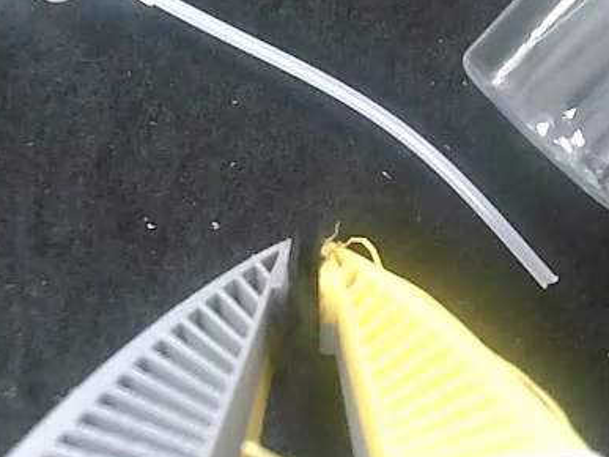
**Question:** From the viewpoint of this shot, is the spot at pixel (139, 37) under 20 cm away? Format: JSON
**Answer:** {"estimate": true}

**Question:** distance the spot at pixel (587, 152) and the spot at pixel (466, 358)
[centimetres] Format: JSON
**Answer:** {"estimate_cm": 7.3}

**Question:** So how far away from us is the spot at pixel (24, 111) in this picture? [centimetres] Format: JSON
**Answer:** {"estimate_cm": 16.6}

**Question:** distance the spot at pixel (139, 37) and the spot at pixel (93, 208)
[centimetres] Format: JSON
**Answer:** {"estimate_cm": 4.0}

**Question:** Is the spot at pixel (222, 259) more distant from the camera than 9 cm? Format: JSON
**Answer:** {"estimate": true}

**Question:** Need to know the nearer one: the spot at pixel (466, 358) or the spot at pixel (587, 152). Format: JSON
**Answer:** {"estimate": "spot at pixel (466, 358)"}

